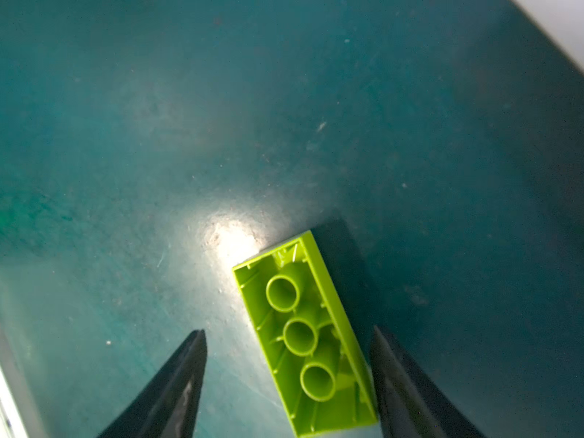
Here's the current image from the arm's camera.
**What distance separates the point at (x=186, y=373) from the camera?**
79 mm.

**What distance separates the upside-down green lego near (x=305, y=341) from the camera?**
95 mm.

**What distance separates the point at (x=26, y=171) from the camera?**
157 mm.

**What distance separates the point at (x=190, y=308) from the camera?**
132 mm.

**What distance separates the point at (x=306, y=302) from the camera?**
98 mm.

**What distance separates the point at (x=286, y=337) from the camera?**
93 mm.

